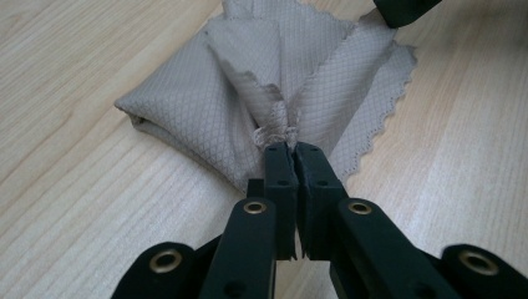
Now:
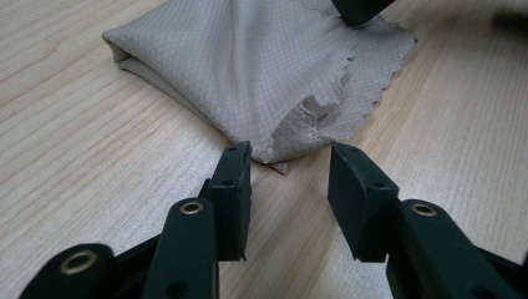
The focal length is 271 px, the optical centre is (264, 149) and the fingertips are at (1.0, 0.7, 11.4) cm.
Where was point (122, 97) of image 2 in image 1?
[145, 164]
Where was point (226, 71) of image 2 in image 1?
[238, 127]
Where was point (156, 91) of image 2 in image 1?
[176, 153]
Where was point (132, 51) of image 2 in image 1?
[145, 116]
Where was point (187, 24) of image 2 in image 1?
[195, 79]
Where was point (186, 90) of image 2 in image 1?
[202, 152]
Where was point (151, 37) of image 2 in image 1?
[161, 102]
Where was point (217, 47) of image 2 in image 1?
[228, 103]
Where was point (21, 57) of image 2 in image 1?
[41, 126]
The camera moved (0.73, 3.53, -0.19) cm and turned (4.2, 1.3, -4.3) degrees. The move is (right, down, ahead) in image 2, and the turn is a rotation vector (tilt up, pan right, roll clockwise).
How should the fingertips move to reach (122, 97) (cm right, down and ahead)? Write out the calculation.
In image 1: (145, 164)
Lens distortion: small
Corrected for the turn = (145, 164) rotated by (-4.2, -1.3, 4.3) degrees = (135, 175)
Disparity in y = 175 - 97 = 78 px
Pixels from centre = 175 - 149 = 26 px
Depth = (focal length * move down - pixels from centre * move ahead) / disparity = (271 * 3.53 - 26 * (-0.19)) / 78 = (956.63 - (-4.94)) / 78 = 961.57 / 78 = 12.3 cm
Right of the camera = (x - centre x) * depth / focal length = (122 - 264) * 12.3 / 271 = -6.4 cm
Down from the camera = (y - centre y) * depth / focal length = (97 - 149) * 12.3 / 271 = -2.4 cm
Offset = (right, down, depth) - fingertips = (-6.4, -2.4, 12.3) - (1.0, 0.7, 11.4) = (-7.4, -3.1, 0.9) cm
If I closed now, would that point be between the fingertips? no
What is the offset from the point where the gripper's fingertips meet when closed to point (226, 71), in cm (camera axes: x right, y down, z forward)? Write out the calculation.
In image 1: (238, 127)
Lens distortion: small
Corrected for the turn = (238, 127) rotated by (-4.2, -1.3, 4.3) degrees = (233, 145)
Disparity in y = 145 - 71 = 74 px
Pixels from centre = 145 - 149 = -4 px
Depth = (focal length * move down - pixels from centre * move ahead) / disparity = (271 * 3.53 - (-4) * (-0.19)) / 74 = (956.63 - 0.76) / 74 = 955.87 / 74 = 12.9 cm
Right of the camera = (x - centre x) * depth / focal length = (226 - 264) * 12.9 / 271 = -1.8 cm
Down from the camera = (y - centre y) * depth / focal length = (71 - 149) * 12.9 / 271 = -3.7 cm
Offset = (right, down, depth) - fingertips = (-1.8, -3.7, 12.9) - (1.0, 0.7, 11.4) = (-2.8, -4.4, 1.5) cm
If I closed now, would that point be between the fingertips? no
